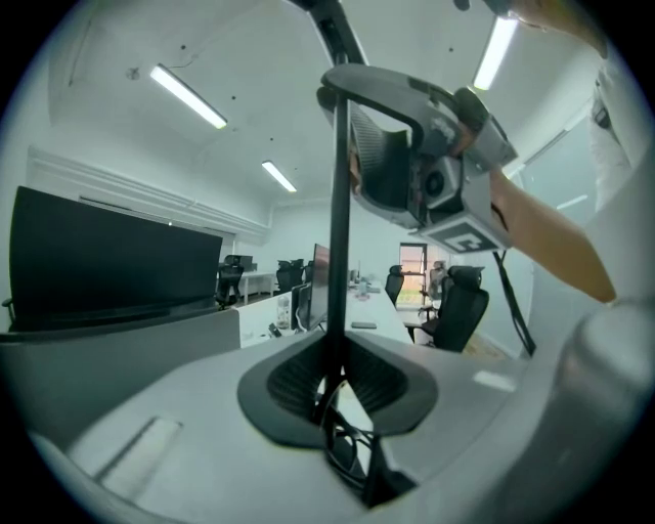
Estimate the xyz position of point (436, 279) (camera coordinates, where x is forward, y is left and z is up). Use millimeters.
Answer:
(3020, -2393, -504)

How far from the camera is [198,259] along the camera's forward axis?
1.399 feet

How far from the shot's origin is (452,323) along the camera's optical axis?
3.102ft

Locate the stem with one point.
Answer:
(338,225)

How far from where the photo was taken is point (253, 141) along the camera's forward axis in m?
2.456

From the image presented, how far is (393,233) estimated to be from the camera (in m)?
4.038

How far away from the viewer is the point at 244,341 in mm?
628

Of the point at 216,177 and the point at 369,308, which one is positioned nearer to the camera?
the point at 369,308

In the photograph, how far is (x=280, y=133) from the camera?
7.796 ft

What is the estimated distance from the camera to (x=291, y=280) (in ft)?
8.474

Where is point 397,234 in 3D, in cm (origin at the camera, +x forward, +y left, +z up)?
(402.1, -188.4, 62.3)

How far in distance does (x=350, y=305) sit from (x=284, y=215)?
3968 mm

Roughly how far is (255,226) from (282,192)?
147.6cm

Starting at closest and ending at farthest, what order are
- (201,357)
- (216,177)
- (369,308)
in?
1. (201,357)
2. (369,308)
3. (216,177)

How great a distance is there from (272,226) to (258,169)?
69.71 inches

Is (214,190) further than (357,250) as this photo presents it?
No

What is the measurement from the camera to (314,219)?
4.423m

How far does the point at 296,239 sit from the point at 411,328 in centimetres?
383.3
